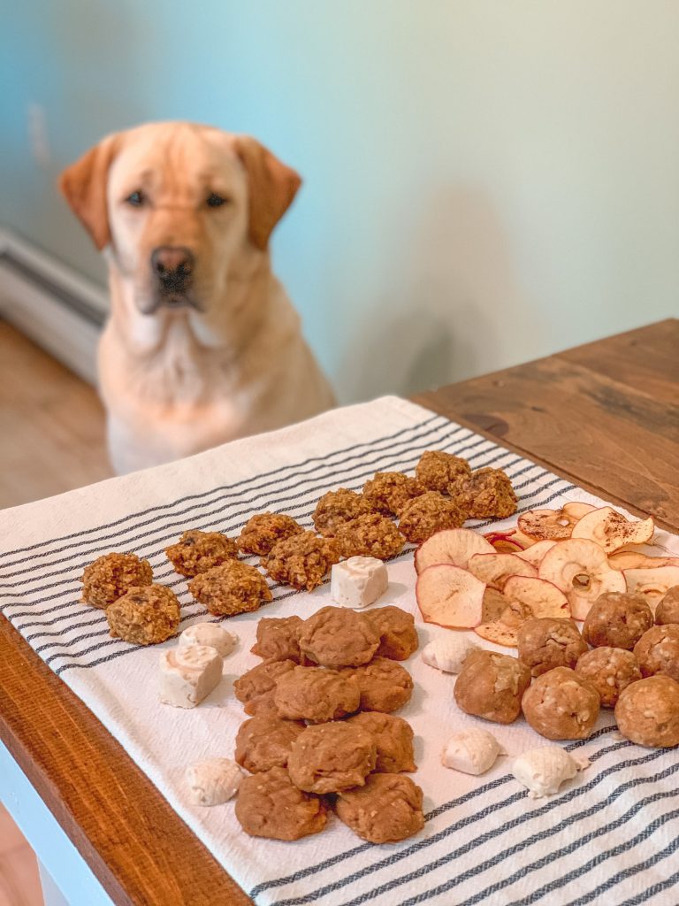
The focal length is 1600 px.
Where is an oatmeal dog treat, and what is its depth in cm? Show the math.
Position in the image: (278, 807)
Edge pixels: (238, 794), (325, 823)
Apparent size = sqrt((325 - 238)**2 + (823 - 794)**2) = 92 px
Real size ~ 6.1 cm
Depth = focal length * real size / apparent size = 1600 * 6.1 / 92 = 106.1 cm
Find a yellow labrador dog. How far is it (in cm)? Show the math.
Position in the image: (191, 291)
Edge pixels: (166, 125), (213, 446)
Apparent size = sqrt((213 - 166)**2 + (446 - 125)**2) = 324 px
Real size ~ 35.1 cm
Depth = focal length * real size / apparent size = 1600 * 35.1 / 324 = 173.3 cm
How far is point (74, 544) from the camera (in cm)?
128.7
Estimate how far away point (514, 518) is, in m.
1.307
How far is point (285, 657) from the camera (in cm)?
116.0
